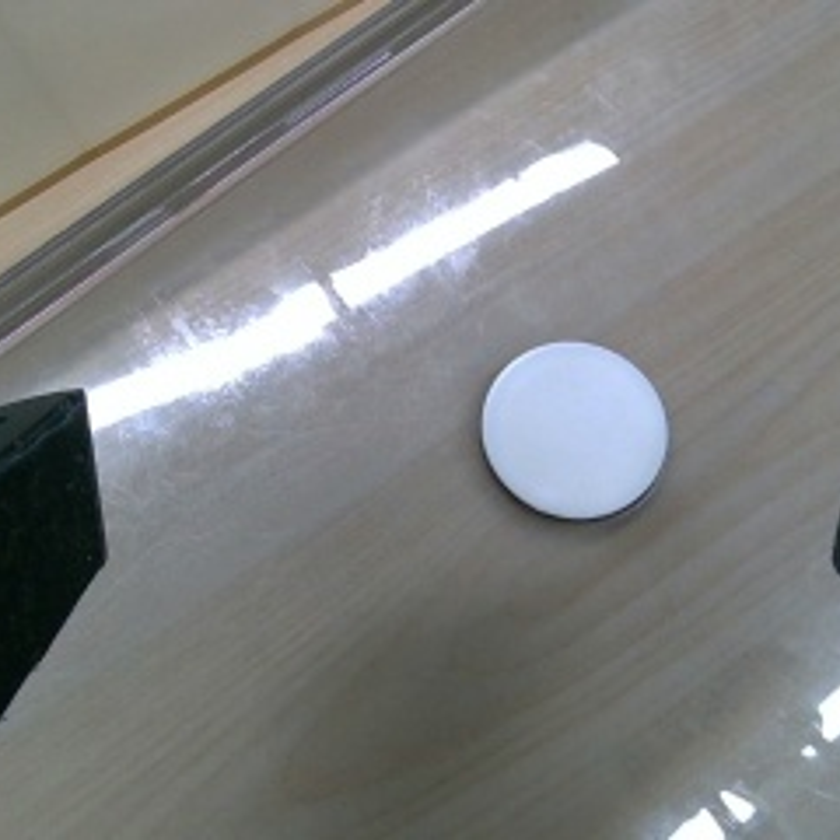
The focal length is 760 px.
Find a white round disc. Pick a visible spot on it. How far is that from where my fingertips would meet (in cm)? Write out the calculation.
Where the fingertips would meet: pixel (484, 433), depth ~ 11.2 cm
White round disc: pixel (575, 432), depth ~ 14.6 cm
Forward = object depth - fingertip depth = 14.6 - 11.2 = 3.4 cm
Right of the fingertips ~ 2.1 cm
Down from the fingertips ~ 0.0 cm
Distance = sqrt(forward**2 + right**2 + down**2) = sqrt(3.4**2 + 2.1**2 + 0.0**2) = 4.0 cm
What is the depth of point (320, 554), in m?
0.146
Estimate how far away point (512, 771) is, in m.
0.134
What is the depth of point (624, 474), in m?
0.143
